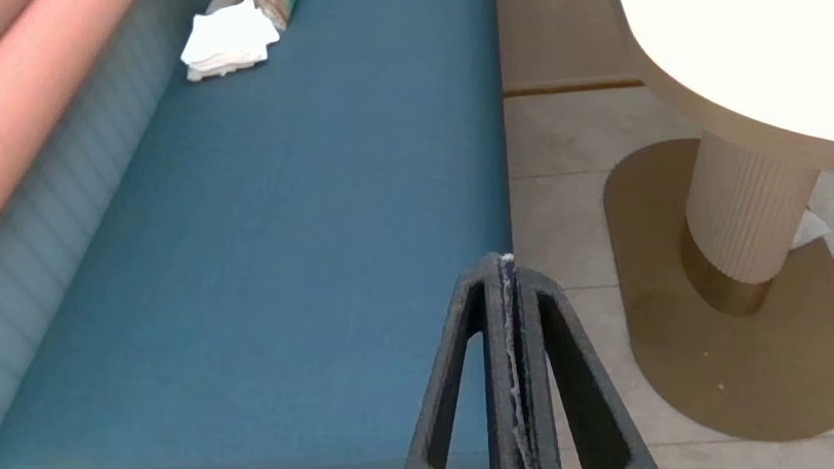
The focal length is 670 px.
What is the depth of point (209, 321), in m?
0.72
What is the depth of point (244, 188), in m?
0.86
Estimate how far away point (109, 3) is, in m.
0.82
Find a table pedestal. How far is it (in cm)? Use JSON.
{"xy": [752, 343], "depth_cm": 113.6}
